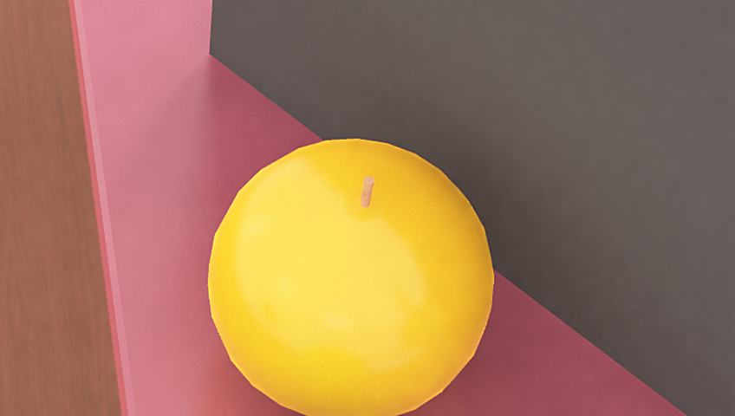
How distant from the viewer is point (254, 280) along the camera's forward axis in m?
0.491

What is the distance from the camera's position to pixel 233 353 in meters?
0.507

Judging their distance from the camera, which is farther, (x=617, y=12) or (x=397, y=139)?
(x=397, y=139)

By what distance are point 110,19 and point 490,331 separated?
16.2cm

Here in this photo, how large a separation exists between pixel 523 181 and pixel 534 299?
47 millimetres

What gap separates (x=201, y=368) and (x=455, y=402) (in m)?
0.073

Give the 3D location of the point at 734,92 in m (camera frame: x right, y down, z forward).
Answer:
(0.088, -0.028, 0.455)

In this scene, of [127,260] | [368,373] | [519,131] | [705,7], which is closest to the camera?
[705,7]

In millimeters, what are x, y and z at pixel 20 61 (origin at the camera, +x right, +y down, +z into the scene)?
(-322, -136, 1771)

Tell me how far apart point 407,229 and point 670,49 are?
0.082m

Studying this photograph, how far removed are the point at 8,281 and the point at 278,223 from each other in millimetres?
1173

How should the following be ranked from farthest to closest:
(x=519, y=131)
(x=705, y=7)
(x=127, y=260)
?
(x=127, y=260) > (x=519, y=131) > (x=705, y=7)

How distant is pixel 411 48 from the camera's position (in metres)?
0.533

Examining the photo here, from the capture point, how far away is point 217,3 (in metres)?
0.588

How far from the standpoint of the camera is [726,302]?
505 millimetres

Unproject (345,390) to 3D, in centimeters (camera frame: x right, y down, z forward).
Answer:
(-0.6, 4.7, 49.3)

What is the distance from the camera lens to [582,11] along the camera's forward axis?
1.560ft

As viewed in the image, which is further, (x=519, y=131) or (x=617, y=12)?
(x=519, y=131)

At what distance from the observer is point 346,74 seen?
1.848ft

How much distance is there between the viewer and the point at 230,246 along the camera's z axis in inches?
19.71

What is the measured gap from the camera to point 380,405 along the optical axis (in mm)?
500

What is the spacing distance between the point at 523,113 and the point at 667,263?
0.056 meters
